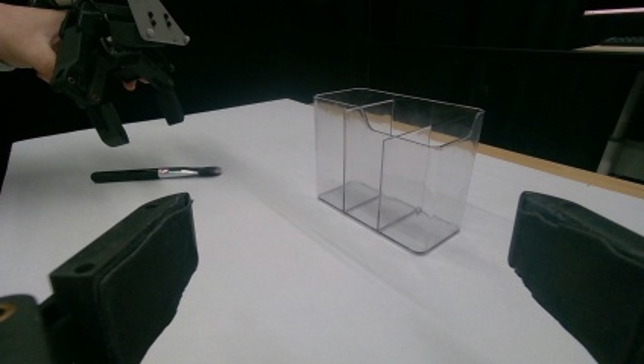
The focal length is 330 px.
Relative to the camera, the brush at column 157, row 175 sits at a depth of 0.378 metres.
Relative to the camera, the organizer at column 398, row 166 sits at a depth of 0.233 metres.
The span of the organizer at column 398, row 166 from edge to edge is 0.132 metres.
